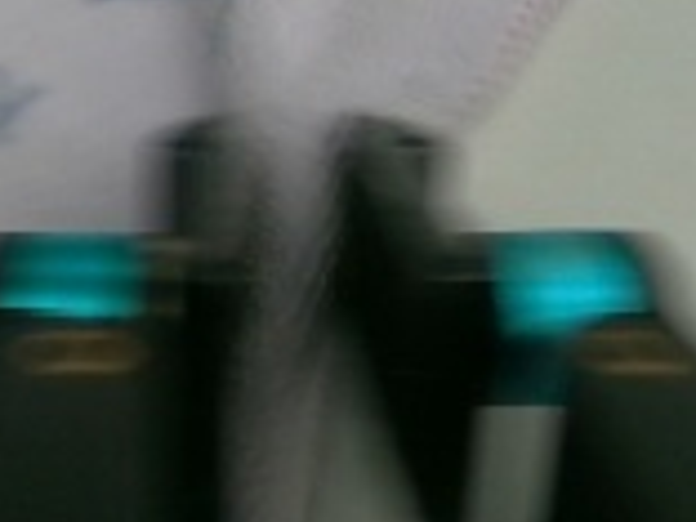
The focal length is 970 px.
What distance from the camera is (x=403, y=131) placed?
0.097m

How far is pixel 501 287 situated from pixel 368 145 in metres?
0.024

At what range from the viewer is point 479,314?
0.077 meters

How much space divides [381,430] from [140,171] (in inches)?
1.52

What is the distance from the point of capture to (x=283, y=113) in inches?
4.13

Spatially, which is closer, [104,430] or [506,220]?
[104,430]

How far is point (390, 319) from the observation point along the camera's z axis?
8.1cm

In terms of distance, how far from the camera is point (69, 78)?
0.111 metres

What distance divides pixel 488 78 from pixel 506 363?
53mm

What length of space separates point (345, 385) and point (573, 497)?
29 mm

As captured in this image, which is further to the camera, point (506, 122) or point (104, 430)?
point (506, 122)

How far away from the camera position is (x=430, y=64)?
0.112 metres

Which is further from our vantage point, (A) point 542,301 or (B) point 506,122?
(B) point 506,122

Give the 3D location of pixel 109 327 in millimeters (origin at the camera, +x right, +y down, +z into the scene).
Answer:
(-17, 5, 69)

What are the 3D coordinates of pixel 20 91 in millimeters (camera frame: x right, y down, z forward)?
(-39, -20, 110)

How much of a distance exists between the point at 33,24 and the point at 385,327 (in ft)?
0.215

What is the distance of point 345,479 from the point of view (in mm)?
91

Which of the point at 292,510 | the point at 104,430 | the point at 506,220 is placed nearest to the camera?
the point at 104,430

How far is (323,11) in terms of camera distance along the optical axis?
114 millimetres

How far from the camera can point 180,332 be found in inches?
2.91

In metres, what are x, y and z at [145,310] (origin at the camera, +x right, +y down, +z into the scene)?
(-0.015, 0.004, 0.072)

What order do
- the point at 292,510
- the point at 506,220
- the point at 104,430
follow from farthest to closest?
the point at 506,220
the point at 292,510
the point at 104,430

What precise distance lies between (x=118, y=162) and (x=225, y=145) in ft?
0.055
